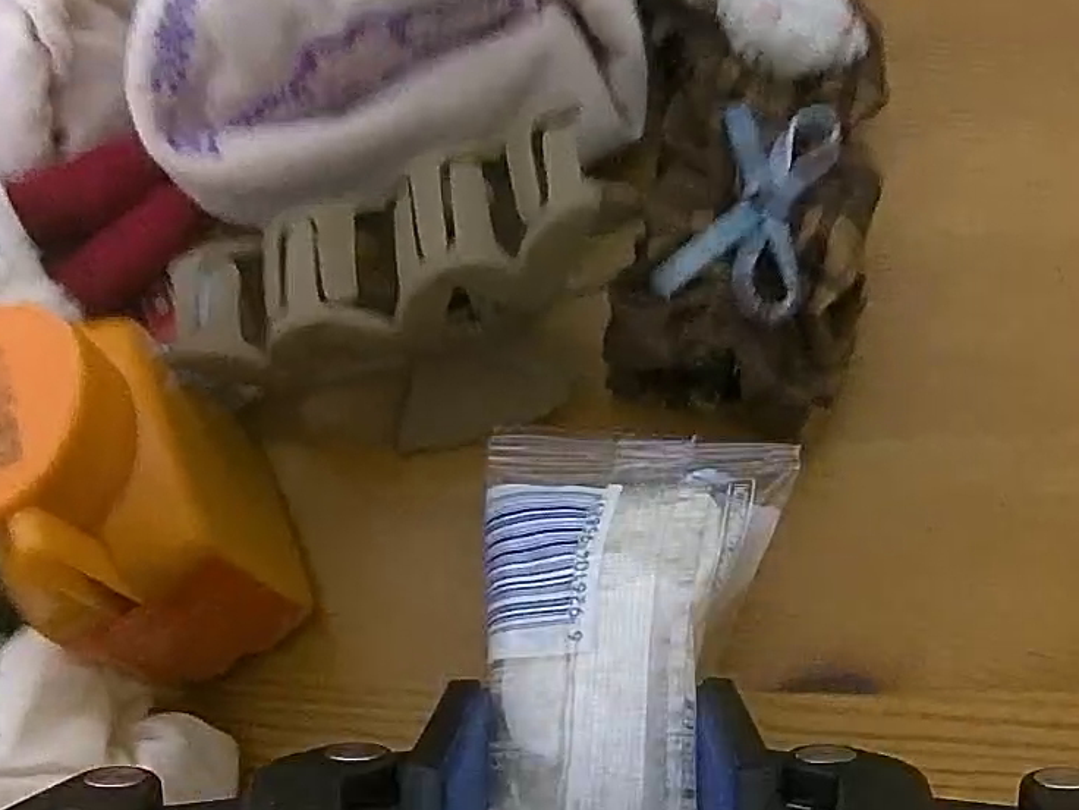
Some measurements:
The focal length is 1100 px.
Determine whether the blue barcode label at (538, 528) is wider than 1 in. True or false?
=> False.
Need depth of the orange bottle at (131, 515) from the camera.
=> 15.8 cm.
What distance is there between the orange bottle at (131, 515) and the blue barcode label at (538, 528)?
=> 6.4 cm.
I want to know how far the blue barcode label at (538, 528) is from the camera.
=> 15.0 cm.
